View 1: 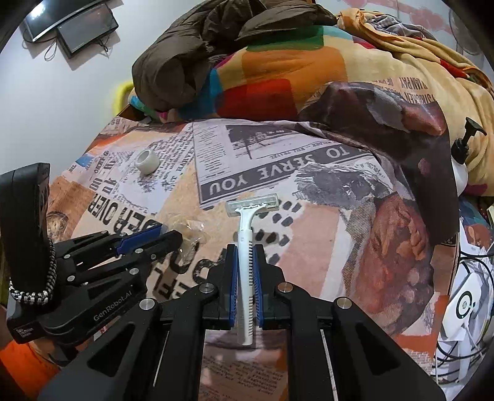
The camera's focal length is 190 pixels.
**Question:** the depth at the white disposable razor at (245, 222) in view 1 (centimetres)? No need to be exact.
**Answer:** 13 cm from the camera.

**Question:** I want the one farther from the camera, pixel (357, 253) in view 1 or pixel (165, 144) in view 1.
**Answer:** Looks like pixel (165, 144) in view 1.

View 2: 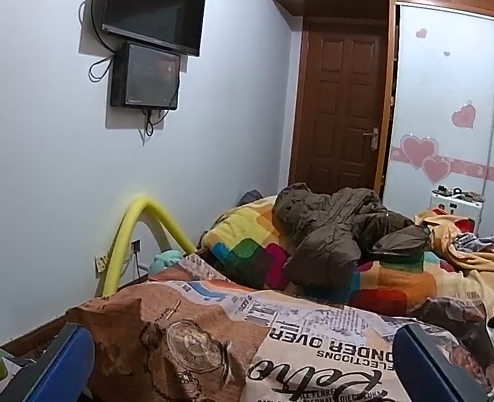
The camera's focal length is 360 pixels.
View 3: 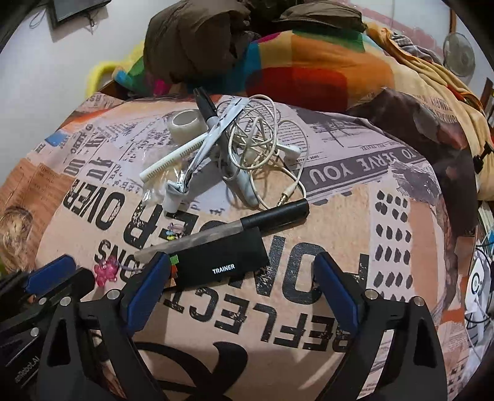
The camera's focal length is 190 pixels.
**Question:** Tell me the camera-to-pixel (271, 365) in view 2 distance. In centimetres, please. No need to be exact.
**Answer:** The depth is 66 cm.

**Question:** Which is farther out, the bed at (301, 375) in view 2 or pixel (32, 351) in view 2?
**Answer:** I think pixel (32, 351) in view 2.

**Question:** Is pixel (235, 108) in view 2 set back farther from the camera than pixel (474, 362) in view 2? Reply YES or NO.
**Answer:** YES

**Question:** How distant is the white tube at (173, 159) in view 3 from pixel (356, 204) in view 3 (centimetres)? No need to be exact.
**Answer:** Roughly 16 cm.

